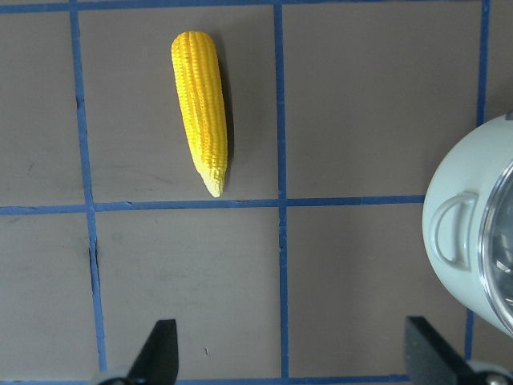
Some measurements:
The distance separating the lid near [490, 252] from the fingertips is 26.0 centimetres.
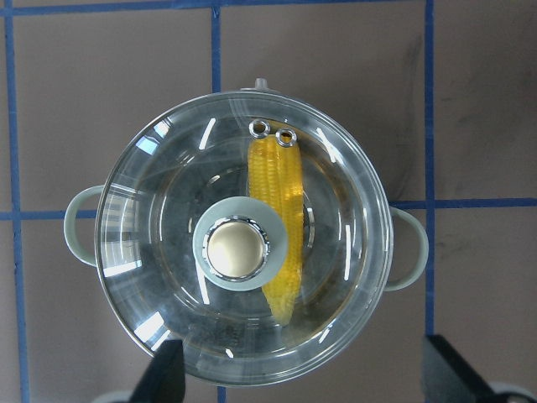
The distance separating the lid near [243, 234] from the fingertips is 10.8 centimetres.
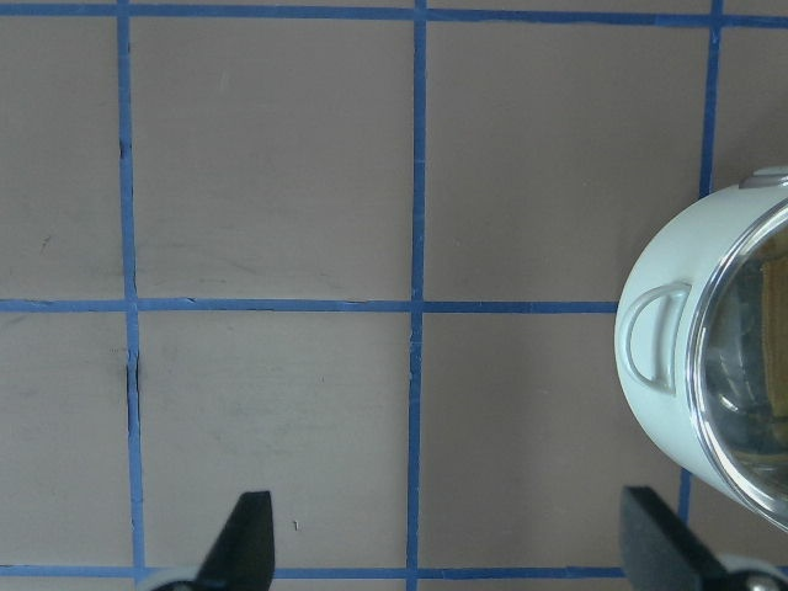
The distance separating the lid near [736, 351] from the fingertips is 39.3 centimetres.
